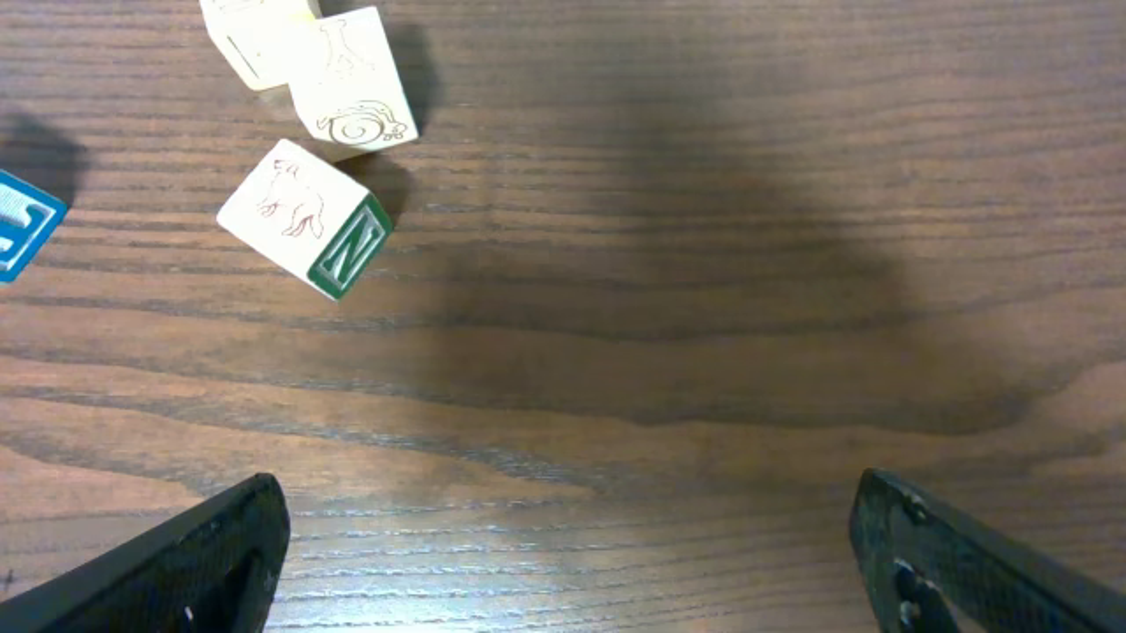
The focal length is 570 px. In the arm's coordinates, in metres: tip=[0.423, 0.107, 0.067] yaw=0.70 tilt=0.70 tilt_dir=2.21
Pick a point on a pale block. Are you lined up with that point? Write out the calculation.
Pale block: at (307, 217)
Where the gripper would land if lowered straight down: (545, 502)
Gap right in the picture ≈ -0.066 m
Gap up in the picture ≈ 0.074 m
Picture right, in the arm's axes = (cos(yaw), sin(yaw)) = (cos(0.70), sin(0.70)) = (0.765, 0.644)
Picture up, in the arm's axes = (-sin(yaw), cos(yaw)) = (-0.644, 0.765)
Move = gap right × picture right + gap up × picture up = -0.066 × (0.765, 0.644) + 0.074 × (-0.644, 0.765) = (-0.098, 0.014) m
Target = tip + move = (0.423, 0.107) + (-0.098, 0.014) = (0.325, 0.121) m
Length of the move = √((-0.098)² + 0.014²) = 0.099 m
Lined up (within 0.02 m)? 0.099 ≥ 0.02, so no
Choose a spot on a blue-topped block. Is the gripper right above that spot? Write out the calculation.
Blue-topped block: at (32, 211)
Where the gripper would land if lowered straight down: (545, 502)
Gap right in the picture ≈ -0.155 m
Gap up in the picture ≈ 0.083 m
Picture right, in the arm's axes = (cos(yaw), sin(yaw)) = (cos(0.70), sin(0.70)) = (0.765, 0.644)
Picture up, in the arm's axes = (-sin(yaw), cos(yaw)) = (-0.644, 0.765)
Move = gap right × picture right + gap up × picture up = -0.155 × (0.765, 0.644) + 0.083 × (-0.644, 0.765) = (-0.172, -0.036) m
Target = tip + move = (0.423, 0.107) + (-0.172, -0.036) = (0.251, 0.071) m
Length of the move = √((-0.172)² + (-0.036)²) = 0.176 m
Lined up (within 0.02 m)? 0.176 ≥ 0.02, so no
